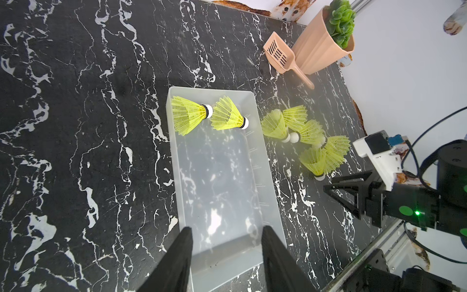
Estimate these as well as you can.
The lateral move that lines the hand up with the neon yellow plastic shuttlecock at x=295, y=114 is 16.6 centimeters right.
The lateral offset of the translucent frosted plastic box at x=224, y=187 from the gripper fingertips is 0.7 centimeters left.
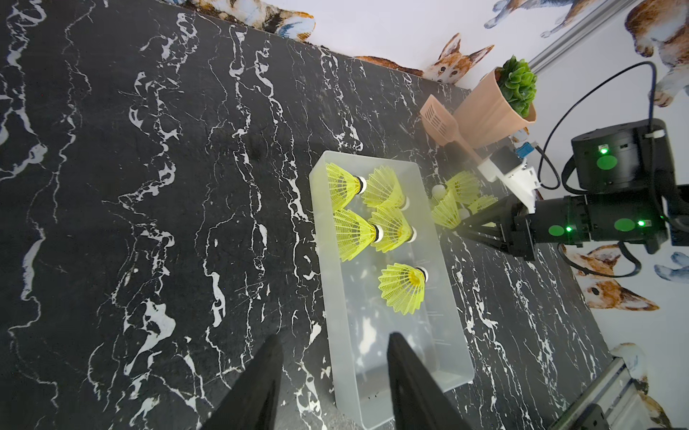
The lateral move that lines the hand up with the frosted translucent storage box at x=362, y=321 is 3.3 centimeters right.
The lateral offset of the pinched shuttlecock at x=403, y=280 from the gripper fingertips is 9.1 centimeters right.
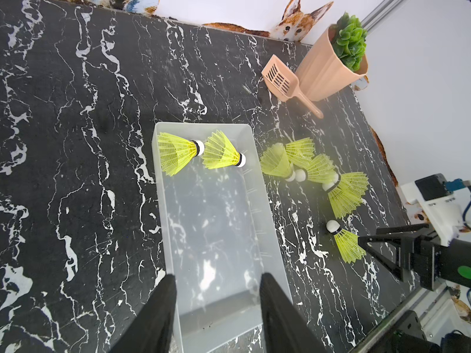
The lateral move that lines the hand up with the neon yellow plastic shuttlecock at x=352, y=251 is 27.1 centimeters right.
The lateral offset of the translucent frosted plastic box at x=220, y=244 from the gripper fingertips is 0.2 centimeters right.
